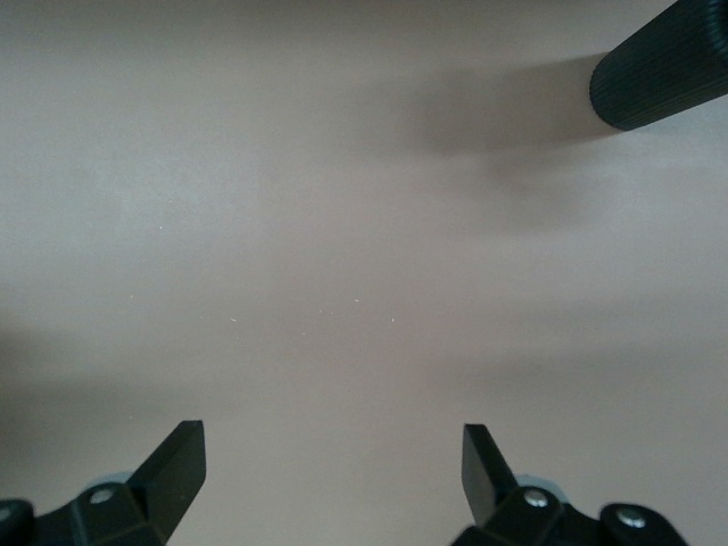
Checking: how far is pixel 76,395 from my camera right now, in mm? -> 566mm
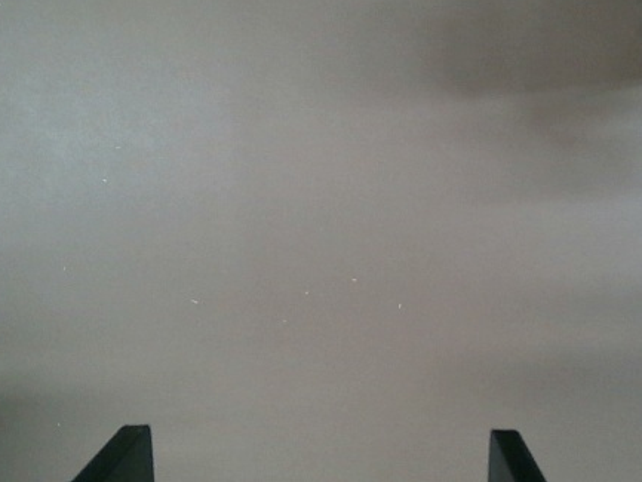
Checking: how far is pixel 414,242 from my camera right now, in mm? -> 547mm
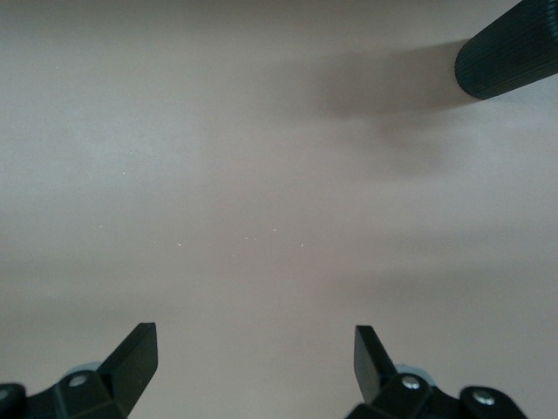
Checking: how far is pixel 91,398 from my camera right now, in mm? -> 99mm
